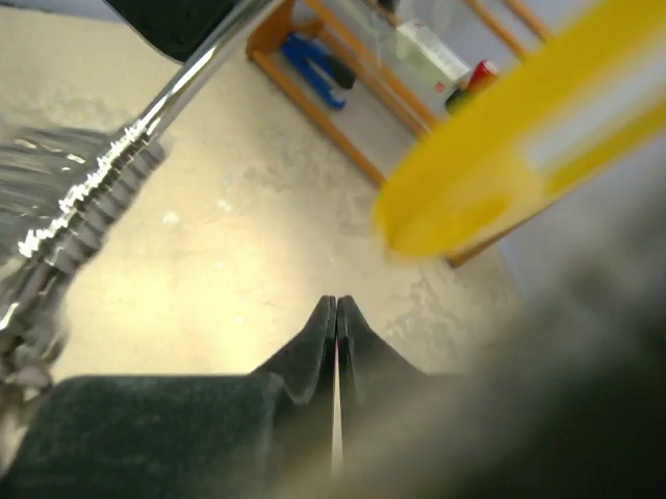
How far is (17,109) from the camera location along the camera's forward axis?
0.476m

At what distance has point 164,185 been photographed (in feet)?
1.675

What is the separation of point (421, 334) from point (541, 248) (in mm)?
278

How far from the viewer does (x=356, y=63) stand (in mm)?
643

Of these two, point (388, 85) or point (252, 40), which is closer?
point (388, 85)

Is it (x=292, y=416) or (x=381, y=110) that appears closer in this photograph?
(x=292, y=416)

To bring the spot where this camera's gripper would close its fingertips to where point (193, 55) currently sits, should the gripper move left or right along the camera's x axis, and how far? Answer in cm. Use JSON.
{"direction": "left", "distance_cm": 5.9}

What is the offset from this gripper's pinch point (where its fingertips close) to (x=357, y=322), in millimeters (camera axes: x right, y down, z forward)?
(6, 2, -40)

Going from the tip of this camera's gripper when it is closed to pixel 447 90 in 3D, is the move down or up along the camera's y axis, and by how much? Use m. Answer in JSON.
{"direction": "up", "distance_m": 0.243}

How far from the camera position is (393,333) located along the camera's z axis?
553 millimetres

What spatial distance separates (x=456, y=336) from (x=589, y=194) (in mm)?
294

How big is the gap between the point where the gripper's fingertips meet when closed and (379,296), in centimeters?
42.6

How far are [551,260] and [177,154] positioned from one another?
598 mm

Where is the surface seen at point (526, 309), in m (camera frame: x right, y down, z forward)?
(0.312, 0.091, 0.682)

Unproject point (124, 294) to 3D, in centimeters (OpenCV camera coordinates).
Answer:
(-23.1, 4.3, 43.5)

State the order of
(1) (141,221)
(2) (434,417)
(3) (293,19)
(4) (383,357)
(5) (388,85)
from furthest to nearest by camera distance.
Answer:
(3) (293,19) > (5) (388,85) > (1) (141,221) > (4) (383,357) > (2) (434,417)

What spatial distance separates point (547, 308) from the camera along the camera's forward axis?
0.686 m

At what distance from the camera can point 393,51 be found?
0.572 metres

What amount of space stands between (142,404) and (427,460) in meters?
0.023

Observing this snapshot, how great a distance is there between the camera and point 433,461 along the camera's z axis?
1.19 inches

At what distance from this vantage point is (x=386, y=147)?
71.4 centimetres

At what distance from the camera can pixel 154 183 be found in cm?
50.7

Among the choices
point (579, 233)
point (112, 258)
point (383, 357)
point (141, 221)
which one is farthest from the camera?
point (579, 233)

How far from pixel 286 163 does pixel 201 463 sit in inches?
23.67

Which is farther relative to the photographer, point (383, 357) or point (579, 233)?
point (579, 233)

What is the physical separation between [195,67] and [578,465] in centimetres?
18.4

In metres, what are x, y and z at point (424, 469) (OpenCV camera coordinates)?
(0.006, 0.016, 0.030)
